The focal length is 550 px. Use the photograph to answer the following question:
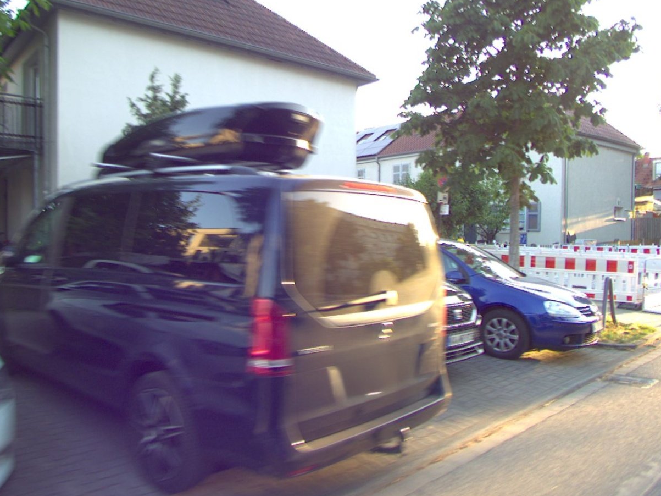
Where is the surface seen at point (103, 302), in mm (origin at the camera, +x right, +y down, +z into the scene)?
(-1581, 370, 3628)

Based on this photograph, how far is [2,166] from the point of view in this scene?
44.2 feet

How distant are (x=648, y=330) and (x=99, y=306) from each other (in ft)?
28.8

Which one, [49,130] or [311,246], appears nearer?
[311,246]

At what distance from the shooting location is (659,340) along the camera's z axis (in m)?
8.90

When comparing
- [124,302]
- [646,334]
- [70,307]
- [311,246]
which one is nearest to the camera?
[311,246]

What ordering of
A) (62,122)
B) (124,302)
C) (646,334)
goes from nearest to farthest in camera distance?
(124,302)
(646,334)
(62,122)

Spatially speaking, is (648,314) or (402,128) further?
(648,314)

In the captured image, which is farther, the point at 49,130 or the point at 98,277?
the point at 49,130

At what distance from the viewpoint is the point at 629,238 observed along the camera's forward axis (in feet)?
89.2

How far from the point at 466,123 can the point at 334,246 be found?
873 cm

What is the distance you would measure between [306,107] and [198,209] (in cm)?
115

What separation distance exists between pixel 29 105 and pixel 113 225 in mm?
9271

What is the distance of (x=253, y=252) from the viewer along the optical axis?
2763 mm

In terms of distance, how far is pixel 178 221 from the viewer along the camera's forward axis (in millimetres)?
3226

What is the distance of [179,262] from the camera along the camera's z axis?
3.14 m

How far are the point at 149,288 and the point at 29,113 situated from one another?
9927mm

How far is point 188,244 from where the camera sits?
10.1 ft

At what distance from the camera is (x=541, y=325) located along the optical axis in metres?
7.11

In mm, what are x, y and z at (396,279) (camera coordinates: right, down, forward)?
(378, 174, 3306)

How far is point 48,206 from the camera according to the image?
4.62m

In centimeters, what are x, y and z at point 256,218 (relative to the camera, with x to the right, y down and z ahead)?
(-39, -15, 278)

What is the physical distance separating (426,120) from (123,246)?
7942 millimetres
